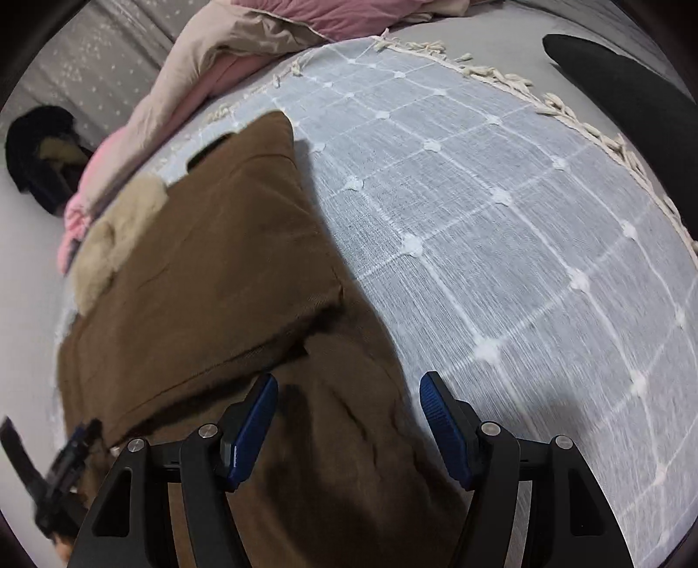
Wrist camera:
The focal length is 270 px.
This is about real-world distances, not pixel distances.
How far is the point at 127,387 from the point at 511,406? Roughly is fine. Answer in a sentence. Between the point at 127,387 and the point at 511,406, the distance is 25 cm.
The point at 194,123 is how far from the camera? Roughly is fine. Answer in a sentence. From the lens, the point at 194,123 is about 41 cm away.
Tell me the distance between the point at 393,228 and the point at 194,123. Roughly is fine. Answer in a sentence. The point at 393,228 and the point at 194,123 are 57 cm apart.
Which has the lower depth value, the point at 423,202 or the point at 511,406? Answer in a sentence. The nearer to the camera, of the point at 423,202 and the point at 511,406, is the point at 511,406.
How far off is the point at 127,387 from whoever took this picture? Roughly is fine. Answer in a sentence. In this image, the depth of the point at 127,387 is roughly 14 cm.
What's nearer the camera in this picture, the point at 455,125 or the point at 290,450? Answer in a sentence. For the point at 455,125 versus the point at 290,450, closer to the camera is the point at 290,450.
